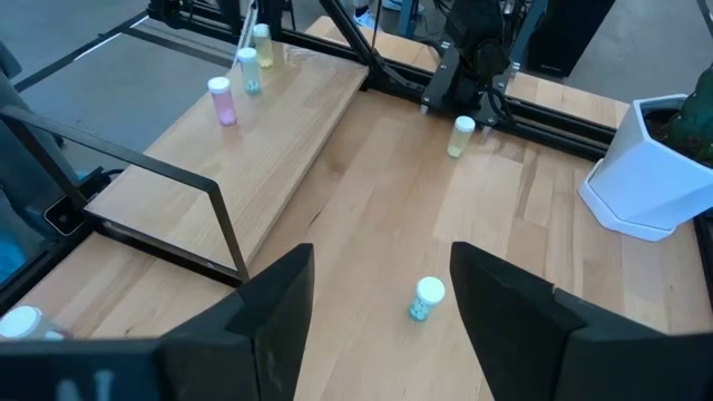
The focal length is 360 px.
Operator: Sweeping your eyes across this photo in one direction, from which side, right or left, should you start so that the white cap located at (429, 287) is seen before the pink bottle located at (218, 84)?
Robot: Right.
Operator: Would it be a mistake to describe the whitish medicine bottle located at (261, 29) as being to the left of the white cap located at (429, 287) in this photo?
Robot: No.
Operator: Reading the photo row by row from the bottom, which of the white cap located at (429, 287) or the whitish medicine bottle located at (261, 29) would you reach first?
Robot: The white cap.
Operator: If they were matching objects, which would take up fewer pixels in this wrist-camera shot, the whitish medicine bottle located at (261, 29) or the white cap located at (429, 287)?
Robot: The whitish medicine bottle.
Operator: If the photo is cropped starting at the upper edge, would the white cap located at (429, 287) be removed before the pink bottle located at (218, 84)?
Robot: No.
